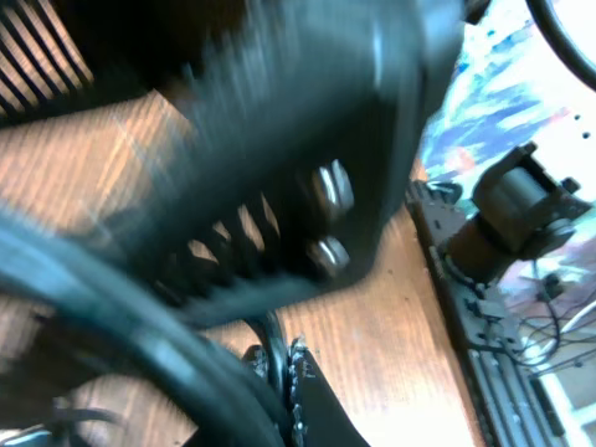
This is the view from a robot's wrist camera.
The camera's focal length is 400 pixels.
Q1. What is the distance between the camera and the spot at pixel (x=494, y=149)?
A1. About 1.018 meters.

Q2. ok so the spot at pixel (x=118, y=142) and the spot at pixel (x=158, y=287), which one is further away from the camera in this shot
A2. The spot at pixel (x=118, y=142) is further.

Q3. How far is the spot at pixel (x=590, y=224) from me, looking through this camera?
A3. Looks like 1.409 meters.

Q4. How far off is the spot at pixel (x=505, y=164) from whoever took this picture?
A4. 0.370 meters from the camera.

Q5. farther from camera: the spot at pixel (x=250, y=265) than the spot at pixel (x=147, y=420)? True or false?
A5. false

